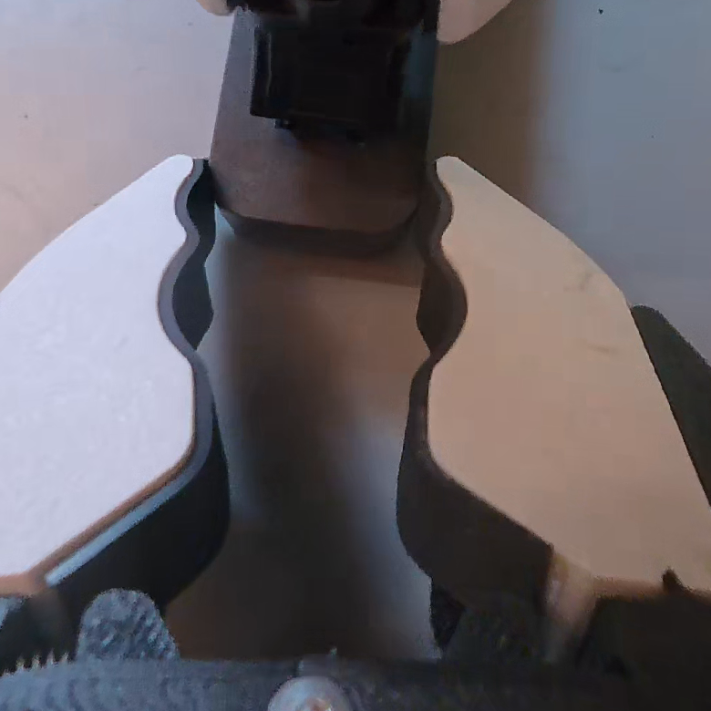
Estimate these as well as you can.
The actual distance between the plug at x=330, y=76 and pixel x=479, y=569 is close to 6.7 cm.
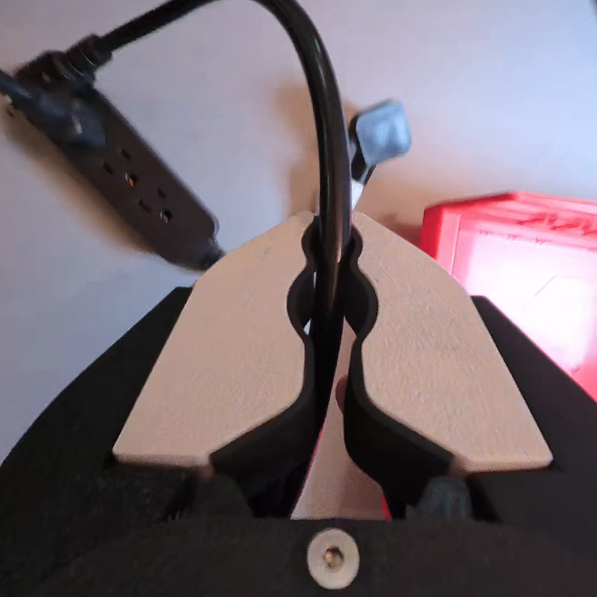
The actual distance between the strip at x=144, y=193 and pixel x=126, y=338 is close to 20.1 cm.
